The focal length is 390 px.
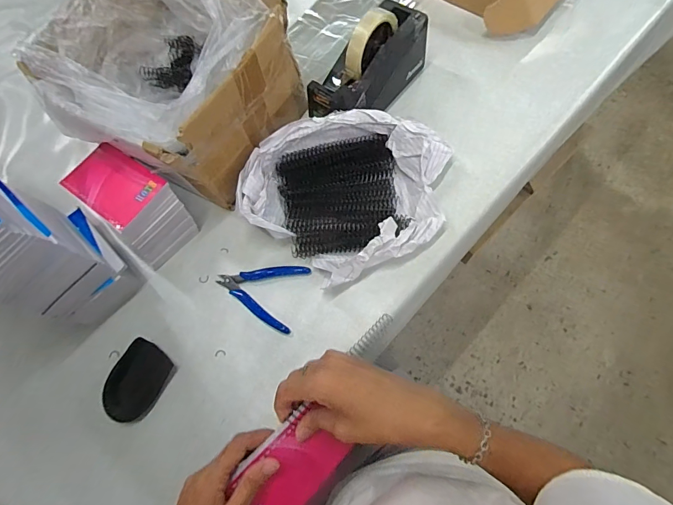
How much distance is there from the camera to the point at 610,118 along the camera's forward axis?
156.3cm

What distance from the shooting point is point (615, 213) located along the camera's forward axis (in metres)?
1.41

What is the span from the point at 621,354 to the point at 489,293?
0.42m

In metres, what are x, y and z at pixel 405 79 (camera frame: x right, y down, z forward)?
(0.105, -0.264, 0.602)

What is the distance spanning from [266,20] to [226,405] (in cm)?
47.0

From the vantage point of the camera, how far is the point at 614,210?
1413mm

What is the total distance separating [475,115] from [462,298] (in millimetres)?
868

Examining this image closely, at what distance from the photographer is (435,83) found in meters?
0.62

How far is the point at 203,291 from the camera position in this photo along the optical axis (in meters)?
0.53

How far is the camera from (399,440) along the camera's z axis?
31.3 centimetres

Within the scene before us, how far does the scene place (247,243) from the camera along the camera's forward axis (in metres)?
0.54

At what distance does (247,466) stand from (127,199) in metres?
0.34

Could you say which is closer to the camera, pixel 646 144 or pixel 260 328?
pixel 260 328

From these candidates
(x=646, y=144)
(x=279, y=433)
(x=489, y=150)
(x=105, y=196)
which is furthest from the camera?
(x=646, y=144)

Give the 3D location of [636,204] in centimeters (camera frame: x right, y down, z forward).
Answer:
(107.3, -17.2, 141.2)

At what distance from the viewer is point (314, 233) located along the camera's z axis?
1.765 feet

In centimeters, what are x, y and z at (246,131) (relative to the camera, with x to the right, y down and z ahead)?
(-11.8, -15.9, 51.7)

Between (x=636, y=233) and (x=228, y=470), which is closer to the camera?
(x=228, y=470)

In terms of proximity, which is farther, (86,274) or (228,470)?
(86,274)

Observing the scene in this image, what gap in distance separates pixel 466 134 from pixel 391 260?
0.754ft

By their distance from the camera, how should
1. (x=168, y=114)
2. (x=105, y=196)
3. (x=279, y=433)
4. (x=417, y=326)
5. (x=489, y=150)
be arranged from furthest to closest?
(x=417, y=326) → (x=489, y=150) → (x=105, y=196) → (x=168, y=114) → (x=279, y=433)

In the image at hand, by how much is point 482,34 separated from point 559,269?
3.145ft

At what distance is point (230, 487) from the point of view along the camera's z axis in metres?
0.34
